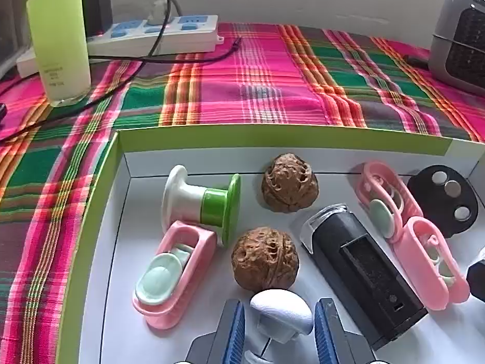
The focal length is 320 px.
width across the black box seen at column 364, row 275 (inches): 1
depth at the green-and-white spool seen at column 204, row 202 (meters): 0.14
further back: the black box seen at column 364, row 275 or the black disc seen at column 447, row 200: black disc
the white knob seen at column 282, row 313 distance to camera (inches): 4
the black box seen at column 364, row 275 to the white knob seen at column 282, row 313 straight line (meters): 0.04
